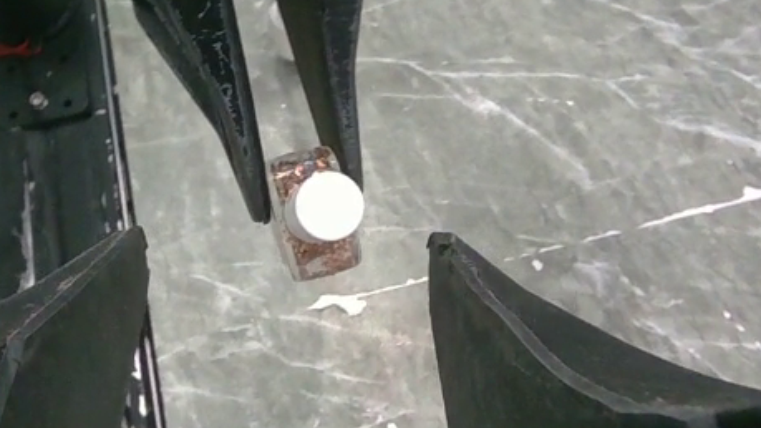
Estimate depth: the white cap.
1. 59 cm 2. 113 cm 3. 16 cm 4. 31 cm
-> 3.
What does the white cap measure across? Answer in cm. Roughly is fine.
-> 2 cm
